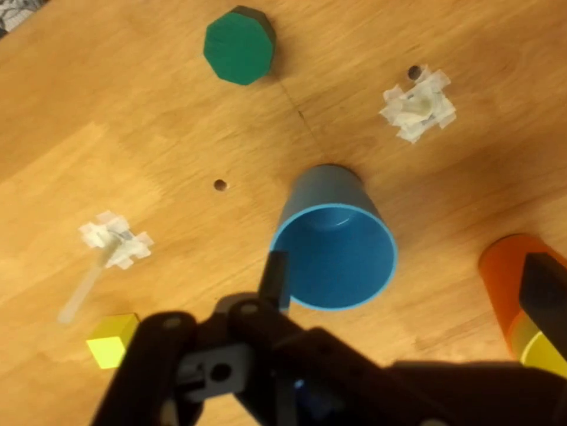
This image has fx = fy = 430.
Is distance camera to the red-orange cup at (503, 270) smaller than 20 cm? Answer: no
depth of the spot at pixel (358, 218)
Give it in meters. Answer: 0.326 m
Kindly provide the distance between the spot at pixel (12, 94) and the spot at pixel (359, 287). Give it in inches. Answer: 10.3 in
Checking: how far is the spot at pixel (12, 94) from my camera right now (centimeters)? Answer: 30.5 cm
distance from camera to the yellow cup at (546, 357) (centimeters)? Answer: 28.4 cm
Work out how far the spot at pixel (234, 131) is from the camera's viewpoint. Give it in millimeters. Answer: 309 mm
